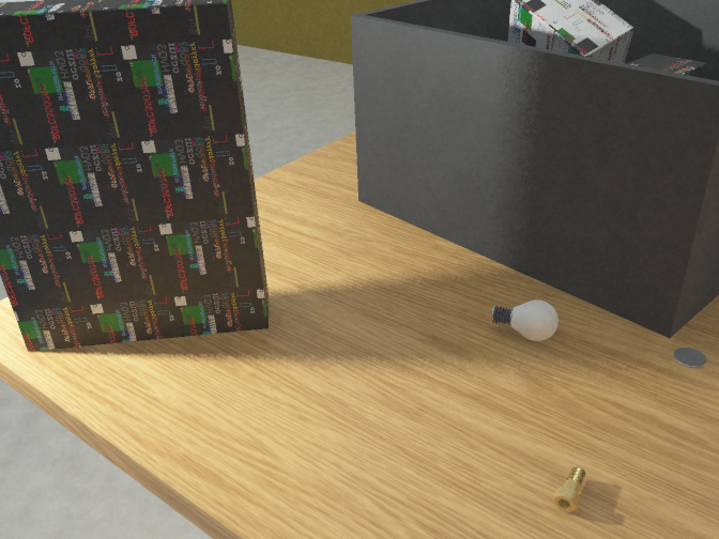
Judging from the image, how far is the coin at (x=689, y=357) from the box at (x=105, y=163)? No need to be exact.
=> around 20 in
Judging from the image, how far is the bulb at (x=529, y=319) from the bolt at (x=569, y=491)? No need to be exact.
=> around 7 in
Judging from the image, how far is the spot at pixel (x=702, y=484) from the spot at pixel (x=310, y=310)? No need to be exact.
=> around 14 in
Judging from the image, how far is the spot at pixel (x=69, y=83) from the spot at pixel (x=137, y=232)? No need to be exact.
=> around 5 in
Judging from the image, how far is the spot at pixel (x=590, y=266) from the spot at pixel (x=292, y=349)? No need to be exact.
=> around 11 in
